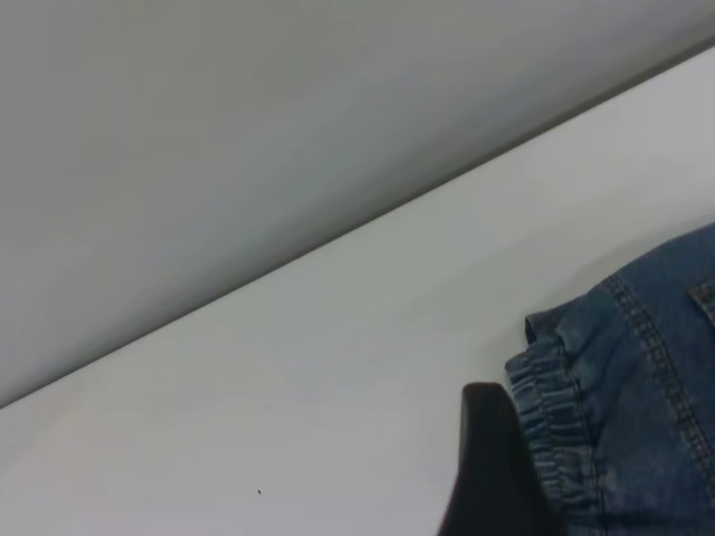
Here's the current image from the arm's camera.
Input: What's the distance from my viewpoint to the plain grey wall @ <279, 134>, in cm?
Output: The plain grey wall @ <279, 134> sits about 50.7 cm away.
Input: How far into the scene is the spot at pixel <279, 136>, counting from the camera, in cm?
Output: About 50.8 cm from the camera.
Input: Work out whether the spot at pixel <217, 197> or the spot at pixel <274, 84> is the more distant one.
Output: The spot at pixel <217, 197> is further.
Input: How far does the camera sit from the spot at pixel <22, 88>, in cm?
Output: 40.3 cm, roughly.
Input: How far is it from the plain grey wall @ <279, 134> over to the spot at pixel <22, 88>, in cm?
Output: Straight line: 17.1 cm.
